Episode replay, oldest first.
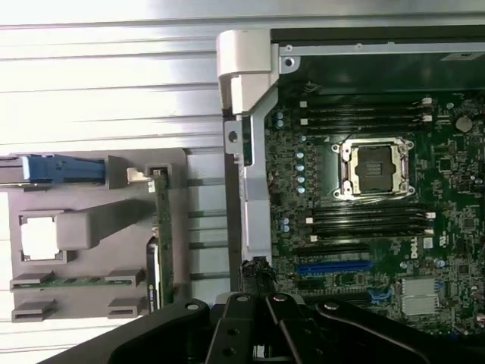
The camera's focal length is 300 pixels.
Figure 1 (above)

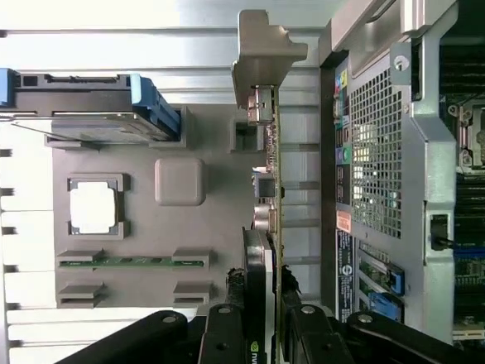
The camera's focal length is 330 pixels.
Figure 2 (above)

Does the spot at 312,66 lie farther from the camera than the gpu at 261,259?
Yes
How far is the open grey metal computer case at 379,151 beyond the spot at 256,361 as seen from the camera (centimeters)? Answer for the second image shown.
9.8 centimetres
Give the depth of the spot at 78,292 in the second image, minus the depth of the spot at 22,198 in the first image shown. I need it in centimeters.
-5.2 centimetres
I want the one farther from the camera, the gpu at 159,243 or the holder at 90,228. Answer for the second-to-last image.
The gpu
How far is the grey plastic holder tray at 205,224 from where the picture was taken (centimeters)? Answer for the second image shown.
33.3 centimetres
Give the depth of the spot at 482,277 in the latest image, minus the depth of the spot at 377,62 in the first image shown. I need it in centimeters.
9.2 centimetres
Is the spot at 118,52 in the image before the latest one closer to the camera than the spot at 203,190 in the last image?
No
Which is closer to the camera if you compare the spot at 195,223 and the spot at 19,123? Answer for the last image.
The spot at 19,123
